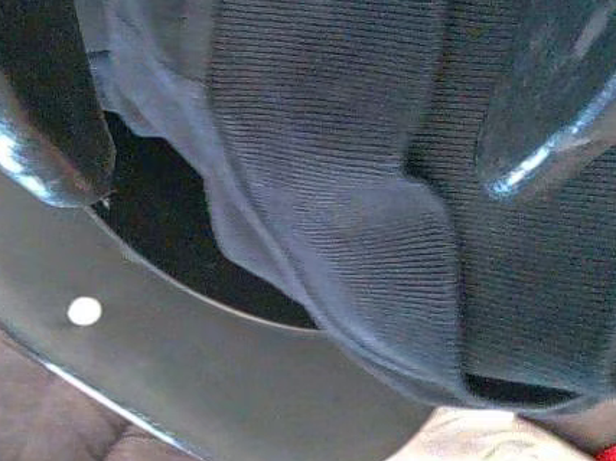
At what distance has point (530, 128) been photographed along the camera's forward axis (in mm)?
86

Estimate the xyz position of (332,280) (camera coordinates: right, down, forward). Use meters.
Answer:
(0.007, 0.014, 0.164)

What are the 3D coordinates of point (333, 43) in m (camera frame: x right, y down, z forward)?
(0.006, -0.041, 0.126)

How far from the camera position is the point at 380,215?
0.144 meters

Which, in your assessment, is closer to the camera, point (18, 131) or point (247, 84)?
point (18, 131)

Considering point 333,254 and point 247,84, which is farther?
point 333,254

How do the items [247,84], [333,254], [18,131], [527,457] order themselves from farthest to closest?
[527,457] > [333,254] > [247,84] > [18,131]

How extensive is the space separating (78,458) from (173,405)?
0.591m

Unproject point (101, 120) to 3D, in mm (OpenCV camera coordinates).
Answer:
(-36, -19, 97)

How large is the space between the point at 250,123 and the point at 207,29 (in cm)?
2.4

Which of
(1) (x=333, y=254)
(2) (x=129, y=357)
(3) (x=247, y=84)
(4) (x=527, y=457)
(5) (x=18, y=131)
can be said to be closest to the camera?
(5) (x=18, y=131)

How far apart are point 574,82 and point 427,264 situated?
7.6cm

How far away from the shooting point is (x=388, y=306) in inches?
6.15

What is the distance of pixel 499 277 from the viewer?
145 mm

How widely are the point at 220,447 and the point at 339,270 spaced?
306 mm

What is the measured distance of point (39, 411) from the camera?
0.881 m

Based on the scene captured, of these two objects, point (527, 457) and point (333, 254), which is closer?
point (333, 254)

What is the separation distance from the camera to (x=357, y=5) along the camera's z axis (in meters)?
0.121

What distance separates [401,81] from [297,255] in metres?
0.061

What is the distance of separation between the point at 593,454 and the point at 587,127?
0.798m

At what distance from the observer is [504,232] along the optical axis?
0.141m

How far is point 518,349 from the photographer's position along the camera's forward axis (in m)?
0.148

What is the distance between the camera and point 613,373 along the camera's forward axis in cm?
14.4
